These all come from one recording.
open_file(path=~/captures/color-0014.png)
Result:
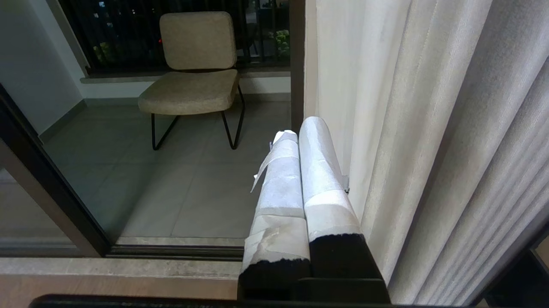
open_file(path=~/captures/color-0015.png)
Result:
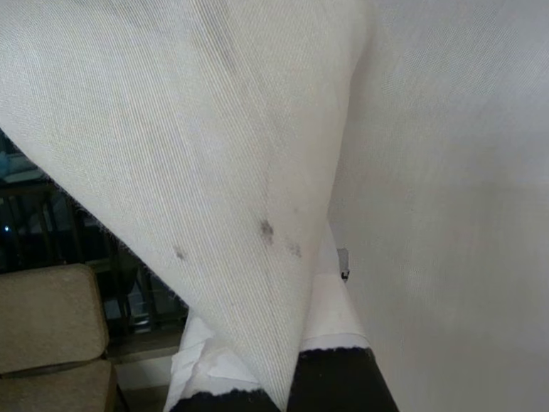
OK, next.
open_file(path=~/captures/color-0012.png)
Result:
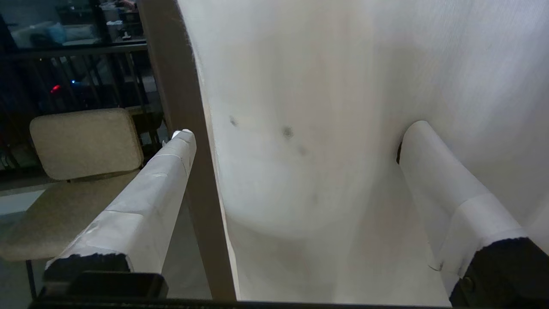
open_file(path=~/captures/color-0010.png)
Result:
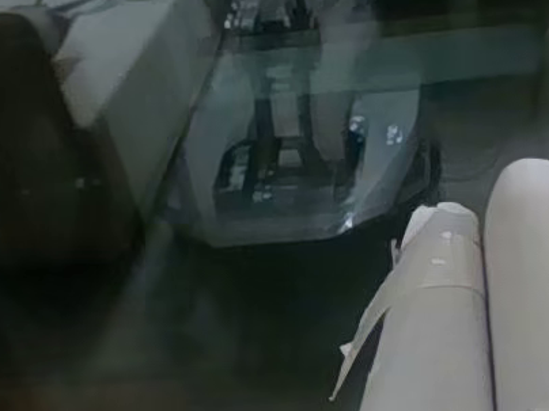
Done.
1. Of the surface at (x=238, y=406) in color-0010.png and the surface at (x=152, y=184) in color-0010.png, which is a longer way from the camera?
the surface at (x=238, y=406) in color-0010.png
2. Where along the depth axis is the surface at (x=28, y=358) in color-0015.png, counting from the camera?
1.78 m
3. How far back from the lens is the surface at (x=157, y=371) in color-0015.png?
2.14 m
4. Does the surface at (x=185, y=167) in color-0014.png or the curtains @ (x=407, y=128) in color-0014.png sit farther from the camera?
the surface at (x=185, y=167) in color-0014.png
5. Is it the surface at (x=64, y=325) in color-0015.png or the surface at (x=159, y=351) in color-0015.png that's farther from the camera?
the surface at (x=159, y=351) in color-0015.png
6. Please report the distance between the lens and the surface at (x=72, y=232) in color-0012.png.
1.37 m
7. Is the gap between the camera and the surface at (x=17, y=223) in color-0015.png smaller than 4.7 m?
yes
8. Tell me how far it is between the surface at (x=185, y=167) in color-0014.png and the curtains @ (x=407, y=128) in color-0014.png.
1.67 m
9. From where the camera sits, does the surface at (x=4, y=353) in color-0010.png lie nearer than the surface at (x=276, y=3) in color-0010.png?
no
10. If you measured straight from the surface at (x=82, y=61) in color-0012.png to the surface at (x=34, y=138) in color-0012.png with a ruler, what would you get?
0.53 m
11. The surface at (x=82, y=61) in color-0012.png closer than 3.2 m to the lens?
yes
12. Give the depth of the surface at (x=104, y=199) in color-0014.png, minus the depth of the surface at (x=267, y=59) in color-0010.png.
0.87 m
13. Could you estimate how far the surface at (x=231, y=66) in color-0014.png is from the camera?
2.19 m
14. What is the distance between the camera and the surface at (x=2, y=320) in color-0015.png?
1.73 m
